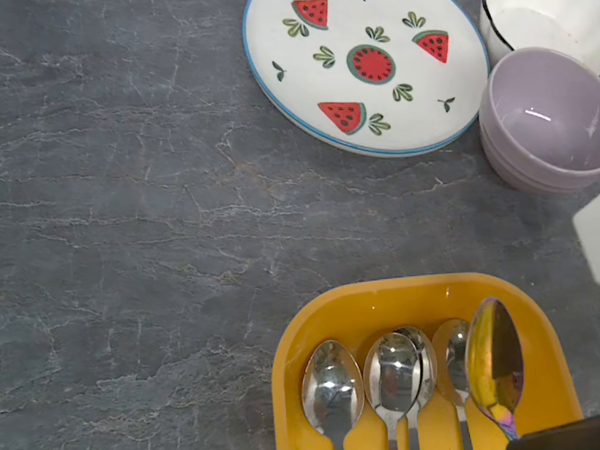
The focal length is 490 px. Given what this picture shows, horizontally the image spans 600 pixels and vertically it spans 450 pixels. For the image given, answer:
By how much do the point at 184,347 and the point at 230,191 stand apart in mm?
109

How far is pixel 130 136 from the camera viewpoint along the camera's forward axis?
1.290 ft

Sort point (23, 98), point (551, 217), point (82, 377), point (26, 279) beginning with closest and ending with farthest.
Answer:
point (82, 377)
point (26, 279)
point (551, 217)
point (23, 98)

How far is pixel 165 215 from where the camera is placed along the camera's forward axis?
1.195ft

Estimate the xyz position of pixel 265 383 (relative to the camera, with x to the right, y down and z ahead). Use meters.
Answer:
(-0.019, 0.093, 0.310)

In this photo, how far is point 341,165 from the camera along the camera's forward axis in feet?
1.284

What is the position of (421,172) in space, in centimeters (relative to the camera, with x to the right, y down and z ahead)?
(10.0, -3.9, 39.2)

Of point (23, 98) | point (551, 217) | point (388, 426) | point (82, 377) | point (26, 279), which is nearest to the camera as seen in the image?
point (388, 426)

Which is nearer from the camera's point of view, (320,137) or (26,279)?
(26,279)

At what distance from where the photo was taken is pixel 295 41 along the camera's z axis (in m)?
0.437

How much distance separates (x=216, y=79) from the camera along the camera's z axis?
1.389 feet

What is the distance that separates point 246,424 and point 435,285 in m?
0.136

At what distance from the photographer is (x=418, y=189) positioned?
0.384 metres

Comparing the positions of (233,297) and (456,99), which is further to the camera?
(456,99)

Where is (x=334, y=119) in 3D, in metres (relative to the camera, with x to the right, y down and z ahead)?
(0.031, -0.076, 0.401)

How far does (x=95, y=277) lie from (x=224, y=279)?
0.245 ft

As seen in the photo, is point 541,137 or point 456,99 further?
point 456,99

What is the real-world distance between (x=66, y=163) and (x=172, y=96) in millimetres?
86

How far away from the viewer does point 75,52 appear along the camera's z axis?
426 mm

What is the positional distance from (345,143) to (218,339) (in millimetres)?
158

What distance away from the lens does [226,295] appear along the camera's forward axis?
338 mm

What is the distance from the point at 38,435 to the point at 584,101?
0.428 metres

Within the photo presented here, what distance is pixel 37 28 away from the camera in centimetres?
43.5
